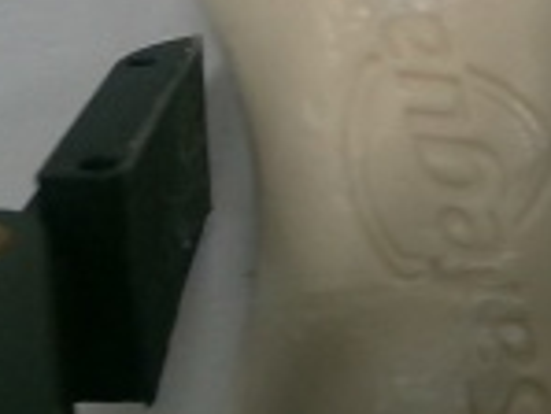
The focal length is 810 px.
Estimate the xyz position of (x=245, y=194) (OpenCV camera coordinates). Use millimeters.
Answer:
(-4, -2, 115)

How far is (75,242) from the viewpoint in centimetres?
7.5

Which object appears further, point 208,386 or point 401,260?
point 208,386

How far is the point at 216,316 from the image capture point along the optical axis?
0.12m

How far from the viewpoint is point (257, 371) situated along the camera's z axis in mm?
84

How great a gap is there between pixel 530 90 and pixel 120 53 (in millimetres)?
62

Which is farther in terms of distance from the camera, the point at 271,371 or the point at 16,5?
the point at 16,5

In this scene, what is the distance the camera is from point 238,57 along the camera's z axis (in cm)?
8.2

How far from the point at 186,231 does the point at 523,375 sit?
0.04 meters

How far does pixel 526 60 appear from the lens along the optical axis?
0.07 metres

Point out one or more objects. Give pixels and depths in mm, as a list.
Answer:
- soap bar [419, 179]: 75 mm

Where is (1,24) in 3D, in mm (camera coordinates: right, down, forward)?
(-39, -26, 115)

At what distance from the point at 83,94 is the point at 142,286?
4.7 cm

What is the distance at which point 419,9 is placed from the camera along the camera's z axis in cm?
7.5

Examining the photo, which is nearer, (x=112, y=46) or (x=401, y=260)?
(x=401, y=260)

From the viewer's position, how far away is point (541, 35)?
0.08 meters

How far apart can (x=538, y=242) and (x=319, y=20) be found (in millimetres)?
30

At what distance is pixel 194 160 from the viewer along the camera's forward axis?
9.6cm
